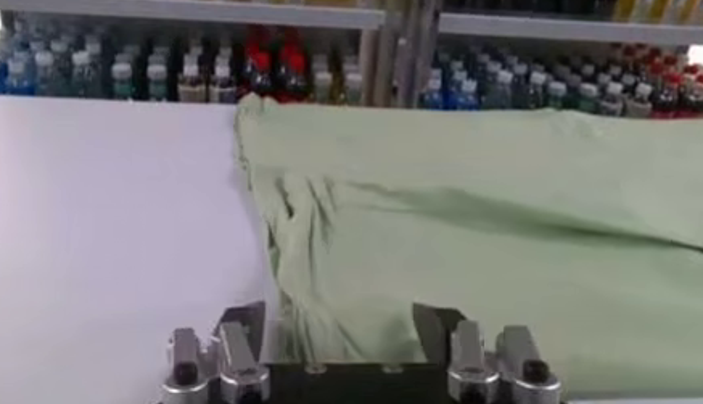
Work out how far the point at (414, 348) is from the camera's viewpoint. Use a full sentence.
The range from the camera to the point at (414, 348) is 23.0 cm.

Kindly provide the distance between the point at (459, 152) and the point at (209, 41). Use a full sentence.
The distance of the point at (459, 152) from the point at (209, 41) is about 101.5 cm.

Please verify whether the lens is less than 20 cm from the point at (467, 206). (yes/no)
No

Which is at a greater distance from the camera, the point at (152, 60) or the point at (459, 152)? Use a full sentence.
In this photo, of the point at (152, 60) and the point at (459, 152), the more distant one is the point at (152, 60).

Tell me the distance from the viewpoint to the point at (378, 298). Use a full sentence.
The camera sees the point at (378, 298) at a depth of 25.5 cm.

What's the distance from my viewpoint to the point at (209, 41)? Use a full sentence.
Judging by eye, the point at (209, 41) is 124.6 cm from the camera.

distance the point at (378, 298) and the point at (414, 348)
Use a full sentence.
The distance from the point at (378, 298) to the point at (414, 348) is 3.2 cm.

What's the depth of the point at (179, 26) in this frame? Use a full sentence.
In this image, the depth of the point at (179, 26) is roughly 125.0 cm.

